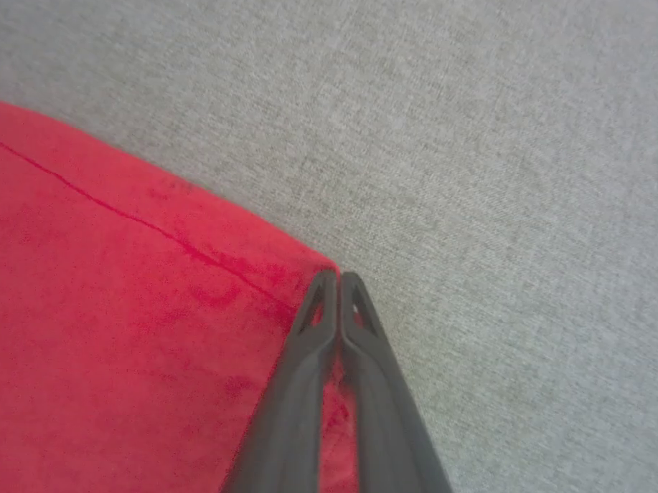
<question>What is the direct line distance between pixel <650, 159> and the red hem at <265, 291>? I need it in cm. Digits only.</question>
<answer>17.2</answer>
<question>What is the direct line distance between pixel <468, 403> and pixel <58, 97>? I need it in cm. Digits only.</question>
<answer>17.3</answer>
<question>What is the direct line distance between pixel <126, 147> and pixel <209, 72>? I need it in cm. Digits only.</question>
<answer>3.8</answer>
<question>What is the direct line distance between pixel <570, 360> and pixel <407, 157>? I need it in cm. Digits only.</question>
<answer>9.8</answer>
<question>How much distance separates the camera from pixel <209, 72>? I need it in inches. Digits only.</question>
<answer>4.8</answer>
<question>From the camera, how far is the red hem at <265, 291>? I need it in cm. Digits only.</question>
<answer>11.3</answer>
